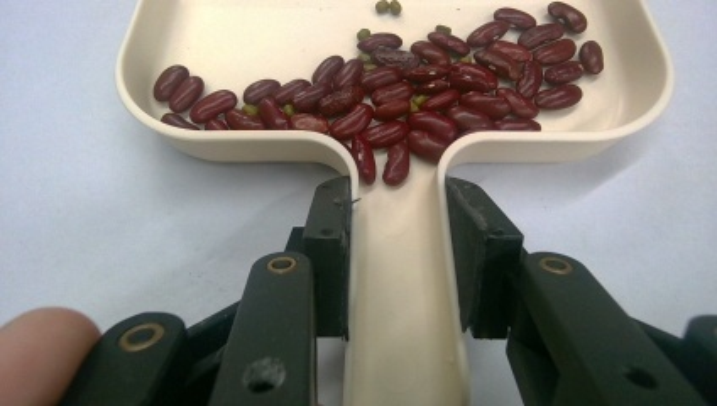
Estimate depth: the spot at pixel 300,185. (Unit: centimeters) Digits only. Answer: 11.8
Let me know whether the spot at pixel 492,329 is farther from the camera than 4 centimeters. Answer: Yes
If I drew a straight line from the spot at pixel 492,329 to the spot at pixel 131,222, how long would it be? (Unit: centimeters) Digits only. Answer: 11.0
